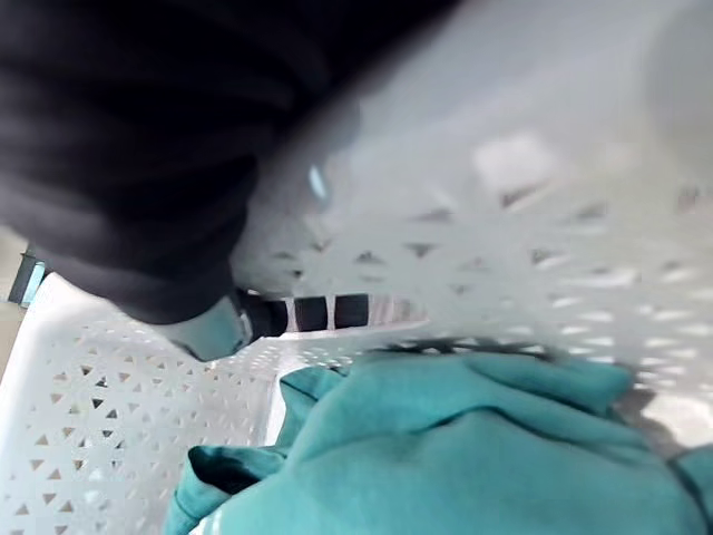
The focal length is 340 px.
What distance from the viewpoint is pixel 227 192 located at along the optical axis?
0.06 metres

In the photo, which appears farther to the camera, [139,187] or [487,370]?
[487,370]

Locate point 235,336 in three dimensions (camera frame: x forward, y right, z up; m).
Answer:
(0.091, -0.030, -0.015)

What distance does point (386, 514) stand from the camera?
0.249ft

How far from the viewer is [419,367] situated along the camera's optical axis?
102 millimetres

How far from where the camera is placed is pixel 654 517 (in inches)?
2.48

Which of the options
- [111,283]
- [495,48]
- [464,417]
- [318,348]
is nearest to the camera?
[495,48]

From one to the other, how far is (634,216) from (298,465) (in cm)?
9.8

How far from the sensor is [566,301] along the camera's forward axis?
0.07m

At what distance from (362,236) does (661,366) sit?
0.09 m

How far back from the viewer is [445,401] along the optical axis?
0.09 metres

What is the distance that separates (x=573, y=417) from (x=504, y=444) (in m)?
0.02

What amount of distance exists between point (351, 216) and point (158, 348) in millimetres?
168

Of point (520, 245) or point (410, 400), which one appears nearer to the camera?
point (520, 245)

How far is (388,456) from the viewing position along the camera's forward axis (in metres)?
0.08

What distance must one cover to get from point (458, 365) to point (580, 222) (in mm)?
55

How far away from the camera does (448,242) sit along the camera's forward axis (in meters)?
0.07

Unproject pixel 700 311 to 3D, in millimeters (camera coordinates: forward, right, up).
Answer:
(65, 70, -6)

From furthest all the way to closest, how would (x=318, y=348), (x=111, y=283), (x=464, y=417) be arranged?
1. (x=318, y=348)
2. (x=464, y=417)
3. (x=111, y=283)

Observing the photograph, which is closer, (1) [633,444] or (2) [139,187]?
(2) [139,187]

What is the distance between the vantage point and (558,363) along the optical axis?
98 mm

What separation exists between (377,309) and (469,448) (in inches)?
1.96

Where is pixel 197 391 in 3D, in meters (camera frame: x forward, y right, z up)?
(0.195, -0.086, -0.064)
